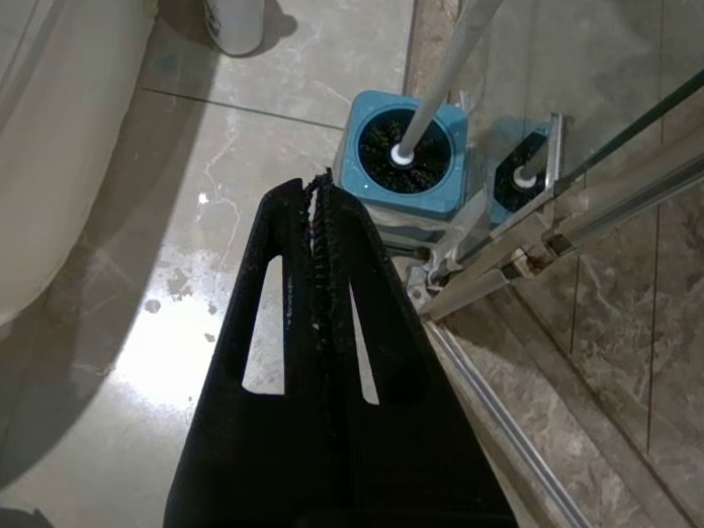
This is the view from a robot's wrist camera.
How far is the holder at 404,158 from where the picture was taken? about 21.5 inches
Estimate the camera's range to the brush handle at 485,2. about 14.2 inches
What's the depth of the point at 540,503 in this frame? about 24.2 inches
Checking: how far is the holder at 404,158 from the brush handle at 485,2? about 7.7 inches
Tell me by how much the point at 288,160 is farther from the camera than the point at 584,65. about 12.9 inches
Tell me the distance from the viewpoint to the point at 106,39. about 23.3 inches
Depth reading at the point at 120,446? about 23.8 inches
